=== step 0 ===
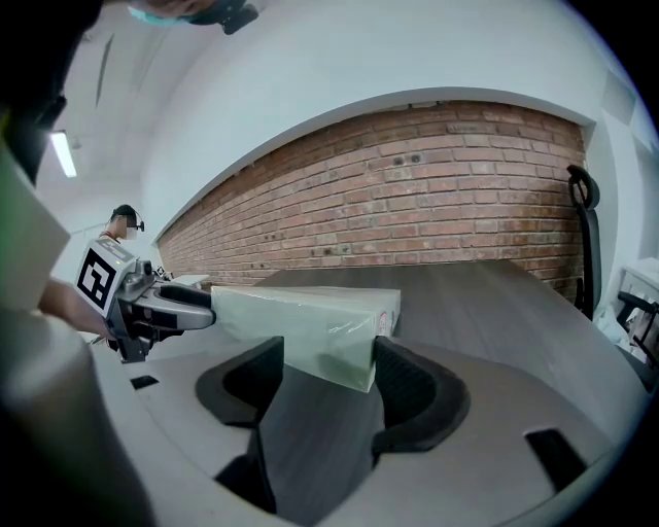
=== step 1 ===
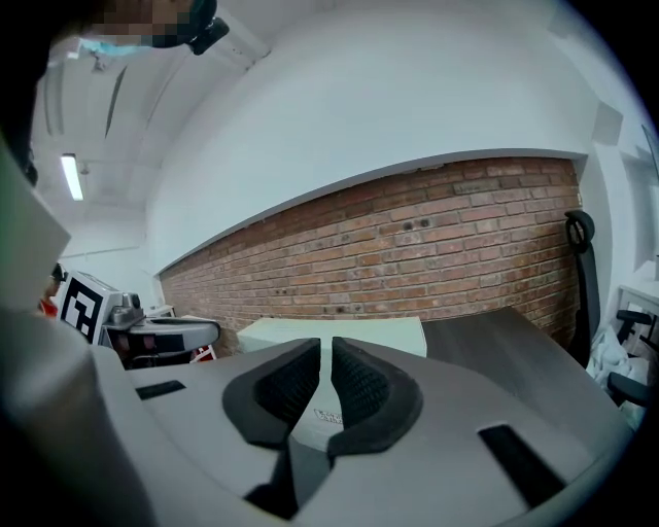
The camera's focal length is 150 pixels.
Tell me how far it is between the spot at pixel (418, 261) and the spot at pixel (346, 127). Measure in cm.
65.1
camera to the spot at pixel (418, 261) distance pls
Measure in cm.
62.2
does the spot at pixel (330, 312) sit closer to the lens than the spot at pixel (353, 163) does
No.
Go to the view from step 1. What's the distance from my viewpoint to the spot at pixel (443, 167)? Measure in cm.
52.0
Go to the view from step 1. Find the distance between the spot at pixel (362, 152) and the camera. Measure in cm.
52.0
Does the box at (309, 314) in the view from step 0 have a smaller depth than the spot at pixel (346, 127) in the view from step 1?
Yes.
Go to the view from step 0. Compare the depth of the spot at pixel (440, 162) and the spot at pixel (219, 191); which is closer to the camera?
spot at pixel (440, 162)
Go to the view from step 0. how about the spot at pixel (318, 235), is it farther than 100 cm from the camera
No.
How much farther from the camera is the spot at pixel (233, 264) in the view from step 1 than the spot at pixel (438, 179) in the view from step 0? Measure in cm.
59.7
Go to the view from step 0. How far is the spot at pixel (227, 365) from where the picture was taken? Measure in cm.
4.8
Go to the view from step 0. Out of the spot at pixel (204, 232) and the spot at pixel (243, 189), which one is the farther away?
spot at pixel (204, 232)
